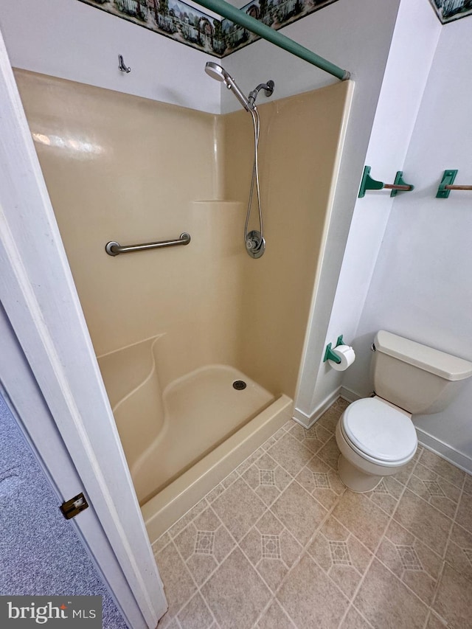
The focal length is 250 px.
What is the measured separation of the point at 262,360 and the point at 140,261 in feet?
3.38

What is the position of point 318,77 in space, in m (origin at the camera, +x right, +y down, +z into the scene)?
(0.33, -0.96, 1.02)

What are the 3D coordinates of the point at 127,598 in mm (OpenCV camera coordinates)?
(-317, 833, 740)

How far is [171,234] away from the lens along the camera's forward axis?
1.51 meters

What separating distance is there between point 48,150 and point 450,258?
1.88 m

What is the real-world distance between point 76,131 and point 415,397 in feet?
6.80

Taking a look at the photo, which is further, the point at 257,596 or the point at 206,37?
the point at 206,37

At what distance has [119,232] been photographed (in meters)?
1.33

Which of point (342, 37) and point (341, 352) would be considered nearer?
point (342, 37)

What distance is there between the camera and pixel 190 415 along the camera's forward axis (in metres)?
1.63

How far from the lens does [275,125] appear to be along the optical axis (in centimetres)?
121

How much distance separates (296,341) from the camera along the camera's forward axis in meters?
1.49

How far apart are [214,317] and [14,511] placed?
146 cm

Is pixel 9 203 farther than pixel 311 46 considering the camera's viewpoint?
No

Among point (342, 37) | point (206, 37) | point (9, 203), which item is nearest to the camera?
point (9, 203)

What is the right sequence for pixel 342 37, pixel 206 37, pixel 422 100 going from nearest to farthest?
pixel 342 37, pixel 422 100, pixel 206 37

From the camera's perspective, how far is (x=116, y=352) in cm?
152

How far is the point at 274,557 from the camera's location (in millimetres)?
1079

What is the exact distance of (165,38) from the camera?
3.97ft

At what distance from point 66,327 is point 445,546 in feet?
5.70

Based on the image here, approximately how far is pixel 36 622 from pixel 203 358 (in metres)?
1.38

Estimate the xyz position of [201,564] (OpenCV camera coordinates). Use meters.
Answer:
(-0.14, 1.05, 1.05)

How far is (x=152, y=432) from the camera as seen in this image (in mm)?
1380
